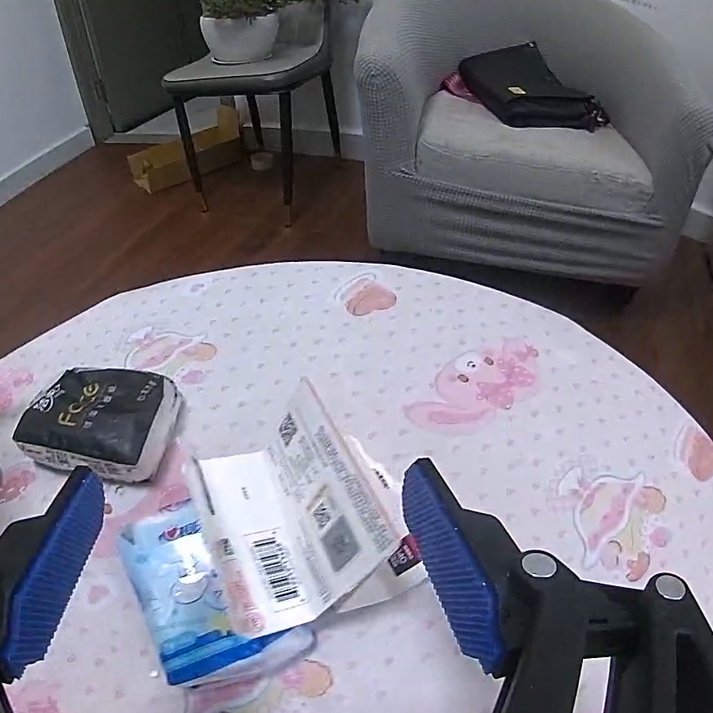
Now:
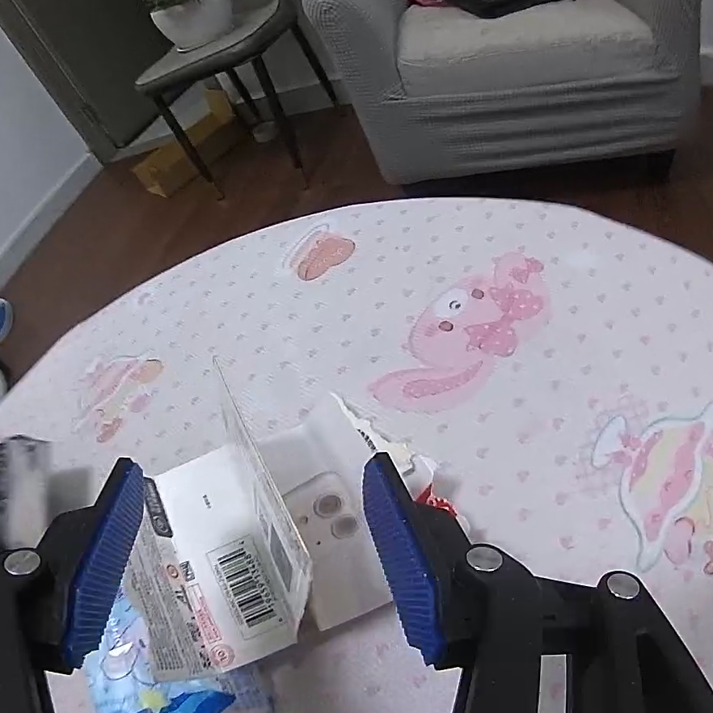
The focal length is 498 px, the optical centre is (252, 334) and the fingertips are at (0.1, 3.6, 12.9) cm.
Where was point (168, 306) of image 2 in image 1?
[223, 302]
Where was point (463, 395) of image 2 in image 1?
[472, 429]
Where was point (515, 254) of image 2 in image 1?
[519, 339]
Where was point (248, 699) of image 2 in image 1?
[295, 633]
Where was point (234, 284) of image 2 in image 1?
[289, 299]
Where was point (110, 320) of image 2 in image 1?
[160, 298]
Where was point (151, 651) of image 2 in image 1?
[221, 582]
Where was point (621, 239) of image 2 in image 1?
[596, 349]
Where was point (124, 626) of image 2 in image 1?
[196, 559]
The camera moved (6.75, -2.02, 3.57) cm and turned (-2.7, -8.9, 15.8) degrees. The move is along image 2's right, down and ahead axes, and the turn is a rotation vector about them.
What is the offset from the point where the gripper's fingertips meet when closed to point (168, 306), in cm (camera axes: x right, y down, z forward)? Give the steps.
In image 1: (223, 302)
Lens distortion: small
Corrected for the turn = (223, 302) rotated by (2.7, 8.9, -15.8) degrees = (289, 277)
Parallax in x = 289 - 168 = 121 px
Pixels from centre = 289 - 252 = 37 px
Depth = (focal length × move right - pixels from centre × move ahead) / parallax = (498 × 6.75 - 37 × 3.57) / 121 = (3361.5 - 132.09) / 121 = 3229.41 / 121 = 26.7 cm
Right of the camera = (x - centre x) × depth / focal length = (168 - 252) × 26.7 / 498 = -4.5 cm
Down from the camera = (y - centre y) × depth / focal length = (306 - 334) × 26.7 / 498 = -1.5 cm
From the fingertips = (right, down, depth) - fingertips = (-4.5, -1.5, 26.7) - (0.1, 3.6, 12.9) = (-4.6, -5.1, 13.8) cm
Would closing now pinch that exact spot? no
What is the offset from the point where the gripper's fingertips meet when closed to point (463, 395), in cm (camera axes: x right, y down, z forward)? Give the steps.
In image 1: (472, 429)
Lens distortion: too large to triangulate
Depth ≈ 15.6 cm
Right of the camera ≈ 7.1 cm
Down from the camera ≈ 2.1 cm
From the fingertips = (right, down, depth) - fingertips = (7.1, 2.1, 15.6) - (0.1, 3.6, 12.9) = (7.0, -1.5, 2.7) cm
Would closing now pinch that exact spot? no
